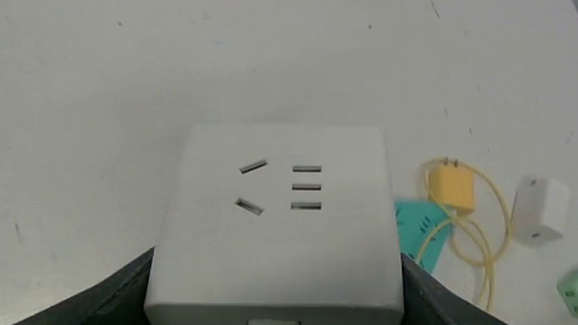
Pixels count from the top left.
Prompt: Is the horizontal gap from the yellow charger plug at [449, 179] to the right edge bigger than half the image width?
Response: No.

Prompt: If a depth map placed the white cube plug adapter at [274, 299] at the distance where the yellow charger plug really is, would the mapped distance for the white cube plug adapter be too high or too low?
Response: Too high.

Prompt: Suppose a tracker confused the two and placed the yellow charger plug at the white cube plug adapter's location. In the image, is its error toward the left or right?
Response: Left.

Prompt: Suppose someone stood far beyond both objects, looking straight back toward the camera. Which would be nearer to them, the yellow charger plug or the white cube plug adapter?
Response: The yellow charger plug.

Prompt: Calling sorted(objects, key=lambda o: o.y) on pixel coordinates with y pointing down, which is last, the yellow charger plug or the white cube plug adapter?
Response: The white cube plug adapter.

